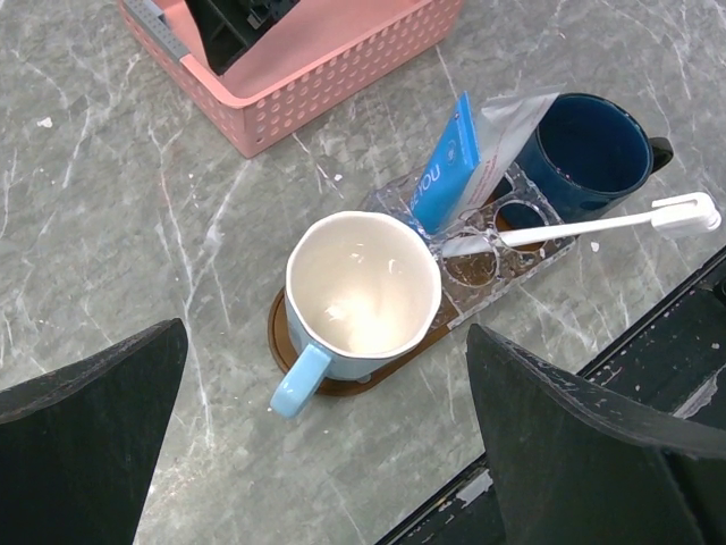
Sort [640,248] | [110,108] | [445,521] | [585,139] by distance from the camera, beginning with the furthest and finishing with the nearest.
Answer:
[640,248] → [110,108] → [585,139] → [445,521]

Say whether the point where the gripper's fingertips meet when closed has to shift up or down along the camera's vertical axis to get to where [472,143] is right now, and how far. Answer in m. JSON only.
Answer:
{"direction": "up", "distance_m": 0.085}

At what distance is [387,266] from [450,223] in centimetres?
5.5

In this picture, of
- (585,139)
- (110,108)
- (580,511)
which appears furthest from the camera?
(110,108)

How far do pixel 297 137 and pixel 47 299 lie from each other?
0.248 m

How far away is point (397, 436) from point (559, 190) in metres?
0.212

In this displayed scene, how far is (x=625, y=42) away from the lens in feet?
1.880

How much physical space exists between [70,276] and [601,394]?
1.272ft

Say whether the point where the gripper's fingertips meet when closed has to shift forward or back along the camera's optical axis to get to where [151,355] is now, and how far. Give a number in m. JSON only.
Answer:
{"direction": "back", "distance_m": 0.027}

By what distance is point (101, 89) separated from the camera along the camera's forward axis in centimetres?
43.7

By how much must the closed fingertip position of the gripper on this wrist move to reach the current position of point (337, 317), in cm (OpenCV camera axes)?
(-0.3, 0.7, 12.9)

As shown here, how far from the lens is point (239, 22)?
1.152ft

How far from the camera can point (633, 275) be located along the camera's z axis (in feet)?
1.488

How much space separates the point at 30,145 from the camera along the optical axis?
405 mm

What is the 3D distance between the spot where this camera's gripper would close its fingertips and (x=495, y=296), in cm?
19.0

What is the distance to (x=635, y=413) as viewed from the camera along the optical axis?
3.25 inches

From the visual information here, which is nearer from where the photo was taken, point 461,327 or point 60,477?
point 60,477

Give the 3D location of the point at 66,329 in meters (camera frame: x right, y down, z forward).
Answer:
(-0.221, 0.043, 0.354)

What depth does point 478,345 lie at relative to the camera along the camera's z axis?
0.455 ft

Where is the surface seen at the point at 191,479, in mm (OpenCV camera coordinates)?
(-119, 143, 332)

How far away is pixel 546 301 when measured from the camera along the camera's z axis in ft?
1.407

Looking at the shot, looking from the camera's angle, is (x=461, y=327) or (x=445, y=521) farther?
(x=461, y=327)

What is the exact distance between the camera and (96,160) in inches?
16.12

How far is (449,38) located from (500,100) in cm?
32.2

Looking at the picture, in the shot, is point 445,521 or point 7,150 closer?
point 445,521

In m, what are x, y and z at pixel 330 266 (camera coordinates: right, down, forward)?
(-0.019, -0.004, 0.283)

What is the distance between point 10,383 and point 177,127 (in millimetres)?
246
